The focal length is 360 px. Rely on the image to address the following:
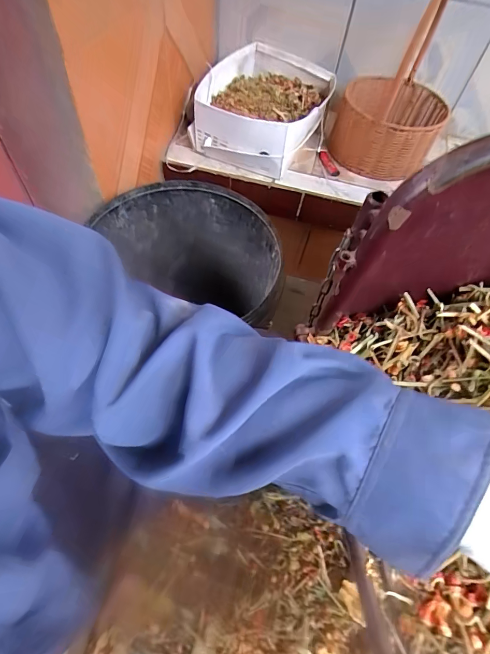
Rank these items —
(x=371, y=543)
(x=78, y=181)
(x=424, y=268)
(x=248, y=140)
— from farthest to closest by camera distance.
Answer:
(x=248, y=140) → (x=78, y=181) → (x=424, y=268) → (x=371, y=543)

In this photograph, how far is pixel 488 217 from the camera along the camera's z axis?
0.29 metres

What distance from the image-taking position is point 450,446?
18.8cm

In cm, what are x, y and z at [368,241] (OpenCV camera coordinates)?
(9.5, -6.6, 27.4)

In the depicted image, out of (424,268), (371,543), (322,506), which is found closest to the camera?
(371,543)

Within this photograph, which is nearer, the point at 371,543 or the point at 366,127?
the point at 371,543

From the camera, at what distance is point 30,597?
11.02 inches

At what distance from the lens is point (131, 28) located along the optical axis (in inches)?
20.11

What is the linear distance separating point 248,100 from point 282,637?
0.96 meters

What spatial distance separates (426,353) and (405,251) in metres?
0.11

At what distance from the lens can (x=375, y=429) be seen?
208 millimetres

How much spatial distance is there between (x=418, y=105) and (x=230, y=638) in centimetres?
111.2

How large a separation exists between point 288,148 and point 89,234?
1.950 ft

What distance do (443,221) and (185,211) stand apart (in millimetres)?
467

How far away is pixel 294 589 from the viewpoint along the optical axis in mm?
590

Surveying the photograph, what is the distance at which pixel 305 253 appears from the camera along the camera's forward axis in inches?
53.55

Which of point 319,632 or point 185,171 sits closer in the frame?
point 319,632

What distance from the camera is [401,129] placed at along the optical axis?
2.293 ft

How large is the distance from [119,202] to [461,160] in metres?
0.49

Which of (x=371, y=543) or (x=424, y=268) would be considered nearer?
(x=371, y=543)

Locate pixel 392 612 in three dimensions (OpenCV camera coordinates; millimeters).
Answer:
(113, 219, 273)

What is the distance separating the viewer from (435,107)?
2.572ft

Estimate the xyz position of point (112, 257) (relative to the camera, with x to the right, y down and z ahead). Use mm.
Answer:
(-91, -48, 245)
